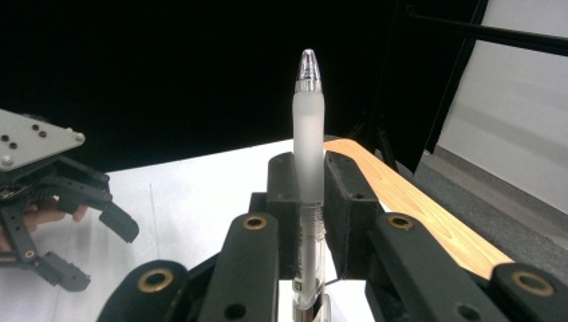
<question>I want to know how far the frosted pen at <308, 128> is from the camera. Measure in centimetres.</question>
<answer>roughly 9.1 centimetres</answer>
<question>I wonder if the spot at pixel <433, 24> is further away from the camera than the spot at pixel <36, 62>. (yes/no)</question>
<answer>yes</answer>
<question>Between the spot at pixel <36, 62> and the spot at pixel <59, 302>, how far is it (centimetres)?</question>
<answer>roughly 66.3 centimetres</answer>
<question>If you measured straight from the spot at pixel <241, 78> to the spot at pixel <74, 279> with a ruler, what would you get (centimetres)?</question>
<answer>roughly 82.0 centimetres</answer>
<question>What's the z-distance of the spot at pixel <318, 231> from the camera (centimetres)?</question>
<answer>roughly 9.2 centimetres</answer>
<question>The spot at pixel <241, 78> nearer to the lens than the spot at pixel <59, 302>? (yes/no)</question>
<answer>no</answer>
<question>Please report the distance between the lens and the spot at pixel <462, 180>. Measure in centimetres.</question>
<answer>roughly 158.9 centimetres</answer>
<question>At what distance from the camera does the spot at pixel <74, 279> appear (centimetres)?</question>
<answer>roughly 22.7 centimetres</answer>
